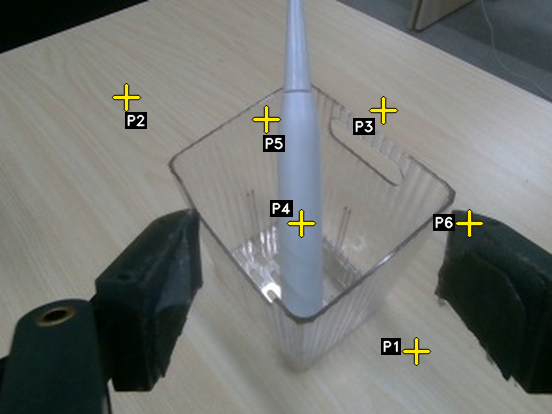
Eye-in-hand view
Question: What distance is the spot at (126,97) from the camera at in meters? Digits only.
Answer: 0.391

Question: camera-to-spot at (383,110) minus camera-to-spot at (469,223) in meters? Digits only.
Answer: 0.282

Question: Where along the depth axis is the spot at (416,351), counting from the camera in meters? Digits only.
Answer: 0.233

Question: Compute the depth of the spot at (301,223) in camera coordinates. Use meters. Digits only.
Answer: 0.201

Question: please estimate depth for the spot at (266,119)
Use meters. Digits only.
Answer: 0.215

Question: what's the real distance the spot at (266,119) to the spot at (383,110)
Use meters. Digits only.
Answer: 0.196

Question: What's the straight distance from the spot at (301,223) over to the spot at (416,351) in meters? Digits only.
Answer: 0.116

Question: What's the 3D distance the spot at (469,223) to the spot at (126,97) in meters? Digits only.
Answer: 0.383

